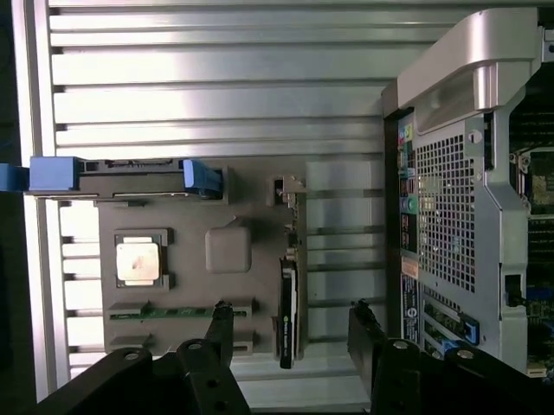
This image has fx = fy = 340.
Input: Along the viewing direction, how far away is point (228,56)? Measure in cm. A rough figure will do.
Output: approximately 36 centimetres
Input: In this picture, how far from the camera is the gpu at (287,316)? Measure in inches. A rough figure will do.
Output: approximately 11 inches
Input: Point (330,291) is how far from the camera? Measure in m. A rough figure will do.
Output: approximately 0.37 metres
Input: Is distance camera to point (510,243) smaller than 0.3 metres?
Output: yes
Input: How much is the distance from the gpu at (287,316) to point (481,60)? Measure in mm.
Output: approximately 230 millimetres
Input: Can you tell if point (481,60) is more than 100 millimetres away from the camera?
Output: yes
